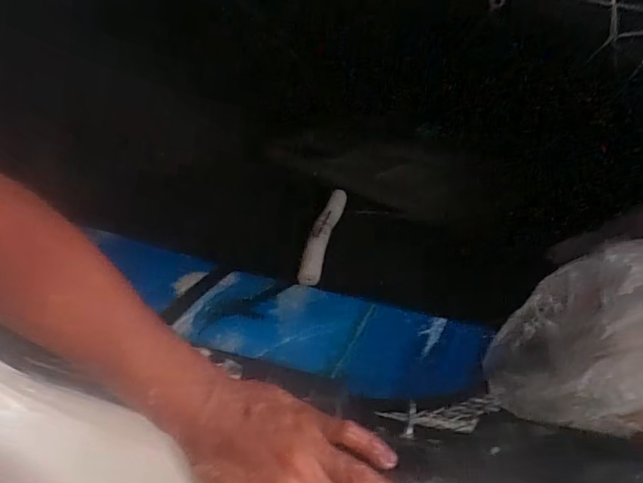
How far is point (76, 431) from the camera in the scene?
1.312ft

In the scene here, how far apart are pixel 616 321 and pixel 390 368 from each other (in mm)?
220

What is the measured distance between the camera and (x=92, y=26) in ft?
2.39

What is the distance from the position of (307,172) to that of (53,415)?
0.81m

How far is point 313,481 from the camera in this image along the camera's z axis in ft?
1.04

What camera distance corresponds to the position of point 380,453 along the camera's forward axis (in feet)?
1.12

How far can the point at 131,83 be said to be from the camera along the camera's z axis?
0.90 metres

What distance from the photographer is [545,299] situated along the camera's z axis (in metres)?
0.51

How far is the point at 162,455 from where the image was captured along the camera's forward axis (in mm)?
376

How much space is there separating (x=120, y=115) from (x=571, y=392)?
2.981 feet

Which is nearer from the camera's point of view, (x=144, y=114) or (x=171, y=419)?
(x=171, y=419)

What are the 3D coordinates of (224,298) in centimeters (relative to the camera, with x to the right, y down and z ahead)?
(-11.9, 7.0, 59.8)

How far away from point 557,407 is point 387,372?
0.530ft

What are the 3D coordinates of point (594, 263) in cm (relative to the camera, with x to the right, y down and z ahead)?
(27.5, 2.2, 48.6)

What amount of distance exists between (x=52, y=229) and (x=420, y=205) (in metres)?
1.20

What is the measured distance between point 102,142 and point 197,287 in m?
0.58

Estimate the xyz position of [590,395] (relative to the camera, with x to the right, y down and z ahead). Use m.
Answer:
(0.220, 0.125, 0.395)

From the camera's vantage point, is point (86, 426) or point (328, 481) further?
point (86, 426)

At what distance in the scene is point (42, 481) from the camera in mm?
387

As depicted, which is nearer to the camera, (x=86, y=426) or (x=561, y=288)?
(x=86, y=426)

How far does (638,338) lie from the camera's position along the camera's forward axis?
17.48 inches

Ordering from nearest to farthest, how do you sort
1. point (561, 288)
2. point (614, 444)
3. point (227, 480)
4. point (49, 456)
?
1. point (227, 480)
2. point (614, 444)
3. point (49, 456)
4. point (561, 288)

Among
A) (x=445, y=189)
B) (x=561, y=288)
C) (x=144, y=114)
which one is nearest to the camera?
(x=561, y=288)
